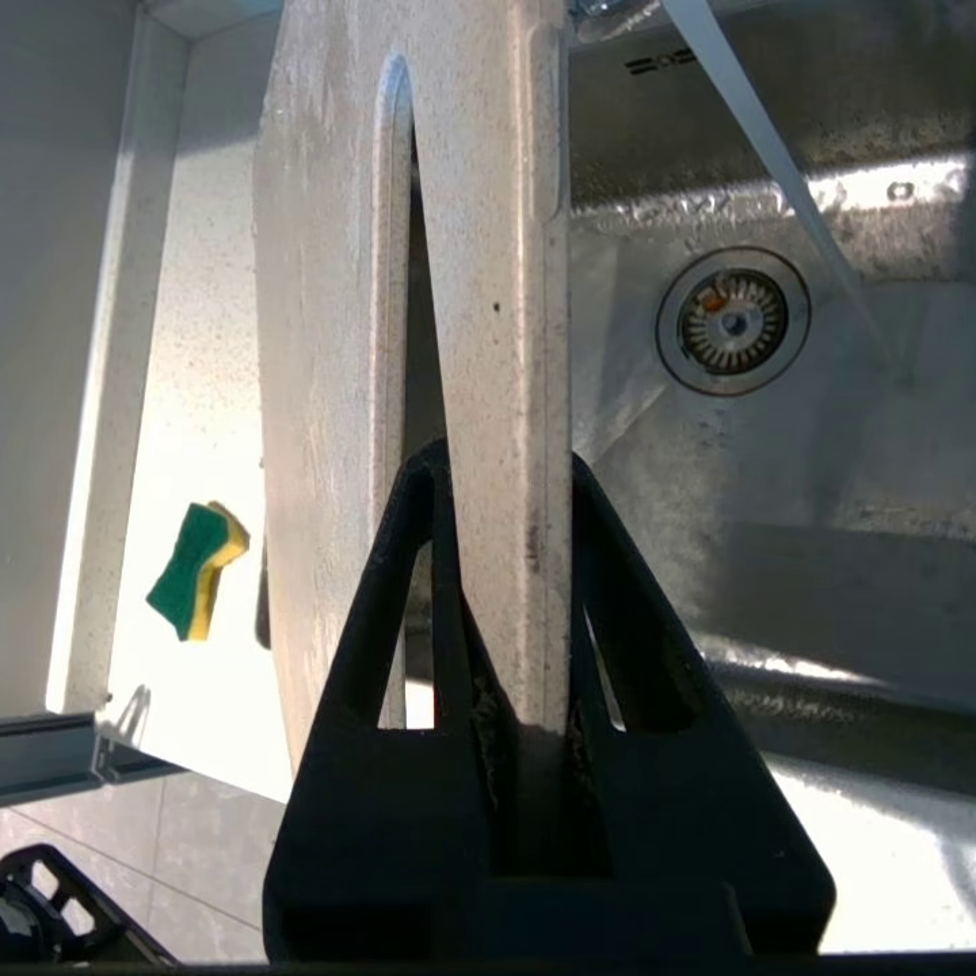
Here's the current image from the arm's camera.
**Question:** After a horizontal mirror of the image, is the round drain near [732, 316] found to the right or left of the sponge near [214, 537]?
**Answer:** left

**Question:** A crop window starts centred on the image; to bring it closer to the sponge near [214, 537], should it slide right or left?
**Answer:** left

